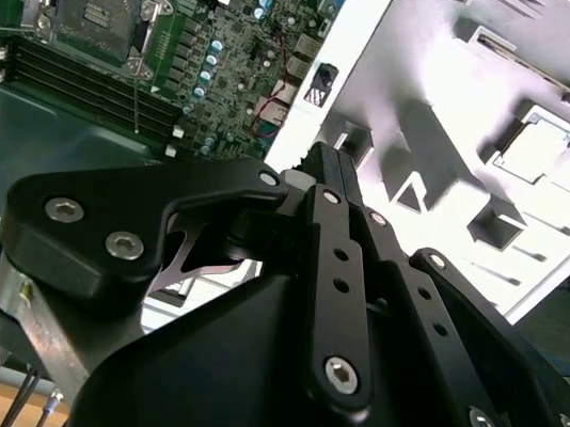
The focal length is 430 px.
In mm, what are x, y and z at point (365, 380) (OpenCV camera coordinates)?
(12, 25, 65)

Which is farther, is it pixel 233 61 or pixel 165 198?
pixel 233 61

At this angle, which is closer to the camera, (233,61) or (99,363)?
(99,363)

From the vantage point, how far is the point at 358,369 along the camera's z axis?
0.066 metres

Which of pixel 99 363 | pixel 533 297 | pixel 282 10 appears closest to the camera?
pixel 99 363

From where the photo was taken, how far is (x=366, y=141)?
353 mm

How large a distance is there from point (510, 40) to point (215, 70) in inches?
9.30

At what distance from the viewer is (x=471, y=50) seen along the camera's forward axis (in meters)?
0.329

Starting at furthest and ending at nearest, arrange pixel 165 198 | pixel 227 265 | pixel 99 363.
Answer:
pixel 227 265 → pixel 165 198 → pixel 99 363

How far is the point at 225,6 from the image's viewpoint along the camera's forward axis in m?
0.309

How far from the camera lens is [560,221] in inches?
16.63

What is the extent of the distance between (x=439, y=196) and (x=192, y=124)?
0.695 feet

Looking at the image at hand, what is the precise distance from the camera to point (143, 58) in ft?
1.091

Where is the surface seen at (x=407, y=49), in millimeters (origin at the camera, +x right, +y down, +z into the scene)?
(99, -132, 333)

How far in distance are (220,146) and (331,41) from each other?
212 millimetres

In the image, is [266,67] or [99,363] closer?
[99,363]

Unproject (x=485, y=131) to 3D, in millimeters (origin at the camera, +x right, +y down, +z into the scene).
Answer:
(177, -72, 366)

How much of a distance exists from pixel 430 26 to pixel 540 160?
0.508 feet

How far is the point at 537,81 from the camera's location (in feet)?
1.110

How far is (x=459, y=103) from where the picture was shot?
35.4 cm

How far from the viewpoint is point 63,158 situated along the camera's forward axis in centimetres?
32.2

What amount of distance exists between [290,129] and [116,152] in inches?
8.46

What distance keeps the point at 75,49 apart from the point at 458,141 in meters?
0.332
